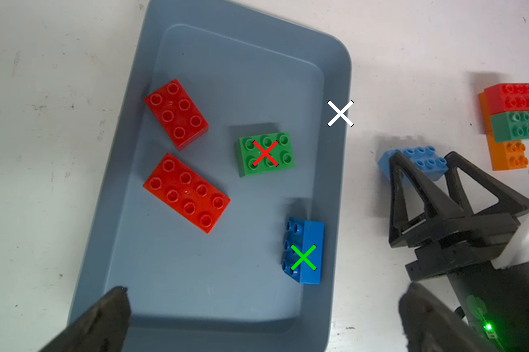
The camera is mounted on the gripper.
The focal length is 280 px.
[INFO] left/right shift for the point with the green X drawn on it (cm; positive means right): +3
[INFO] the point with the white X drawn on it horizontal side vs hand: right
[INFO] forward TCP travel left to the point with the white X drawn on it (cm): 19
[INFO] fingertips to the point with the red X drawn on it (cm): 16
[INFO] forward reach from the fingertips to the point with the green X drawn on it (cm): 10
